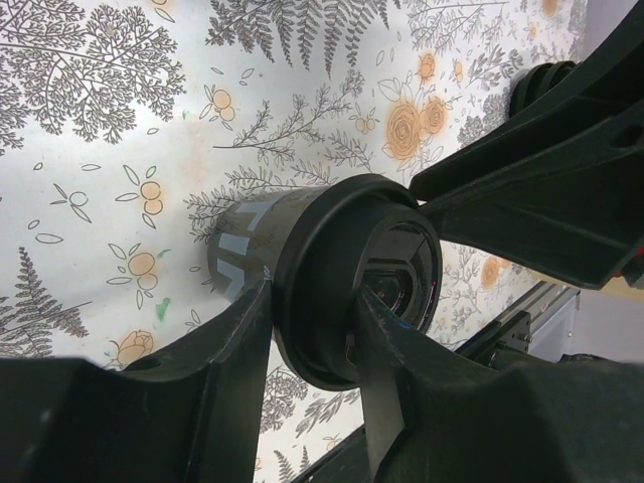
What is the Euclidean distance between the spot at (422, 446) and the spot at (249, 378) (cm)? A rough figure will do. Tell me briefly. Answer: They're about 5 centimeters apart.
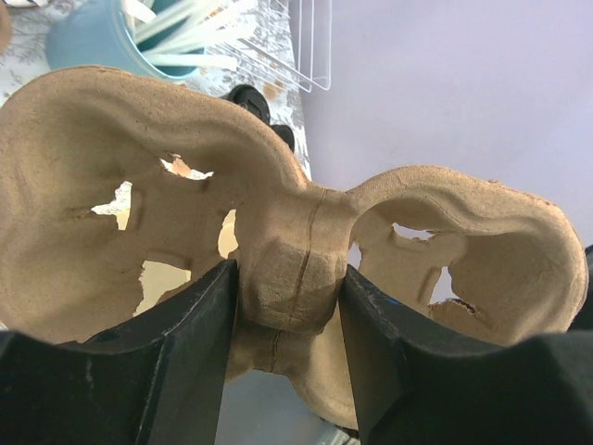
What is the Euclidean distance between the spot at (399, 106) and the spot at (156, 337) (cm)? A rough figure will do. Tell me briefly. Answer: They're about 79 centimeters apart.
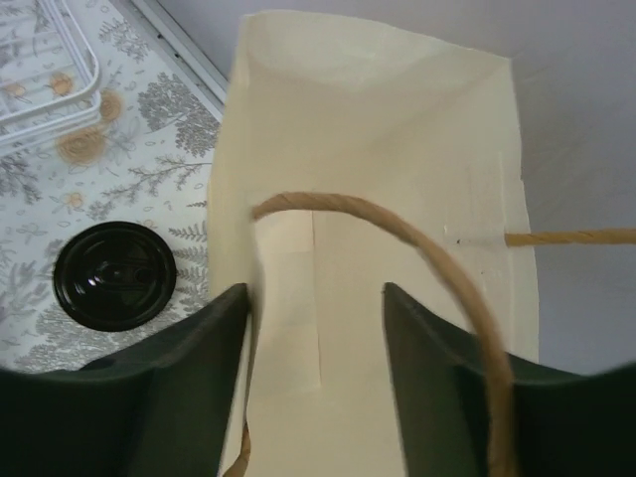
What is the Euclidean distance between the spot at (127, 98) and the spot at (153, 359) (cm)? A rough figure will do. Tell me briefly. Answer: They're about 36 centimeters apart.
